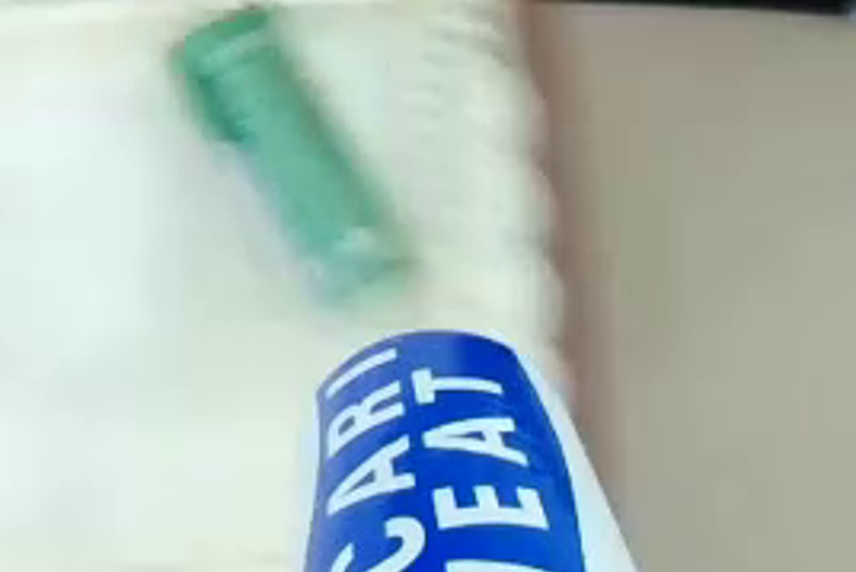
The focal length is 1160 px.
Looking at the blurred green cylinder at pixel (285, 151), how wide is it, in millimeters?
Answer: Roughly 41 millimeters.
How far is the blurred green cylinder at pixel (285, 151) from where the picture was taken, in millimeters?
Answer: Roughly 460 millimeters.
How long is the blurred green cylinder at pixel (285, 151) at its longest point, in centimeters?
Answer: Roughly 13.0 centimeters.
